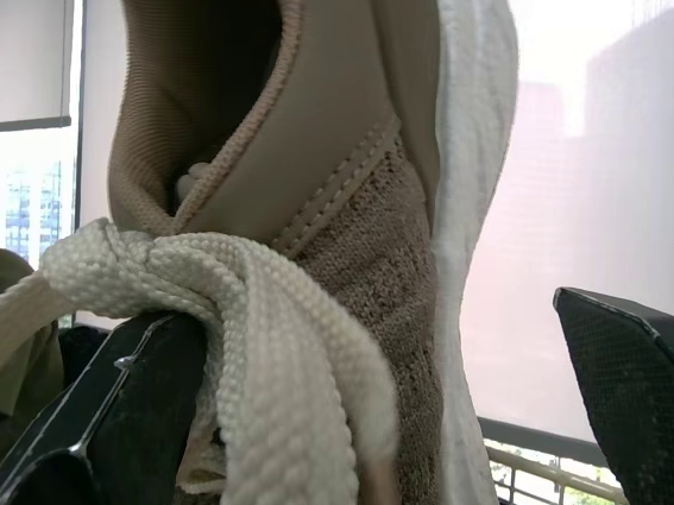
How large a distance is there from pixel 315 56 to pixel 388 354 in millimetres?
60

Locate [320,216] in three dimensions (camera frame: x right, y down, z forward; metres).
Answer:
(-0.003, -0.007, 0.089)

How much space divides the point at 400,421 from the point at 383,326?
0.064 ft

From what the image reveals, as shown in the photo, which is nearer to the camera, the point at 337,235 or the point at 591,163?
the point at 337,235

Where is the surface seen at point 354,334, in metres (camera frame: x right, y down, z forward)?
(0.003, 0.014, 0.077)

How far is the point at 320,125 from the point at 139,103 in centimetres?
5.1

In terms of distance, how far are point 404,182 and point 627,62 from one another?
578 millimetres

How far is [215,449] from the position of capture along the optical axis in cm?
8.5

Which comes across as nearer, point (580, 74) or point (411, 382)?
point (411, 382)

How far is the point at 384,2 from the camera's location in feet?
0.32

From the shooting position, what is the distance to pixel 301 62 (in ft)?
0.26

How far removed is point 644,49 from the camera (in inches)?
20.67

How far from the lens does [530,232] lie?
585 millimetres

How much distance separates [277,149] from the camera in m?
0.08

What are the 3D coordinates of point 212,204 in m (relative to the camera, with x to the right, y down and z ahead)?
(-0.022, -0.008, 0.083)

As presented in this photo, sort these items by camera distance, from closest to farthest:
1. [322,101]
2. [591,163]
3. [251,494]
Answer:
1. [251,494]
2. [322,101]
3. [591,163]

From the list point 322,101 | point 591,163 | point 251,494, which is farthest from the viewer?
point 591,163

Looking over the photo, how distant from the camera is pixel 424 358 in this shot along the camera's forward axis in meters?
0.10

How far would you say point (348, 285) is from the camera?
9.2 cm

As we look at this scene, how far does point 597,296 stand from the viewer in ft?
0.29

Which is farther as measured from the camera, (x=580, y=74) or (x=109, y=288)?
(x=580, y=74)

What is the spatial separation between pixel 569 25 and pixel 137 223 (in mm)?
631
